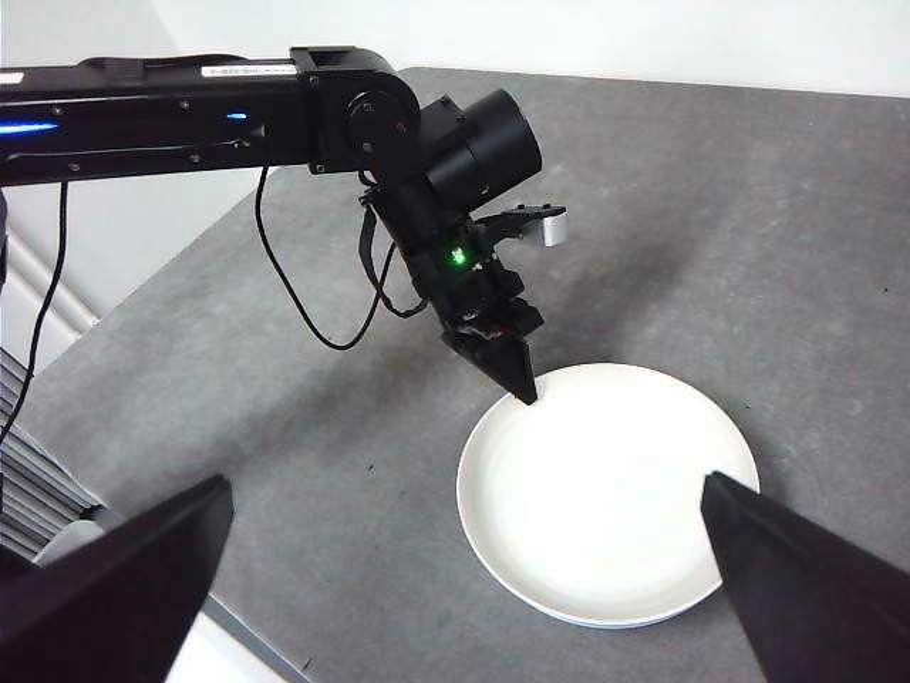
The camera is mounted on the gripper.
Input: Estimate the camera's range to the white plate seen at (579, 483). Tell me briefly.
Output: 0.487 m from the camera.
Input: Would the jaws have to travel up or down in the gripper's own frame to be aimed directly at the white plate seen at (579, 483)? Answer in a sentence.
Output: It's down.
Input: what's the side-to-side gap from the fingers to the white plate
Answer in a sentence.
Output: It's 0.085 m right.
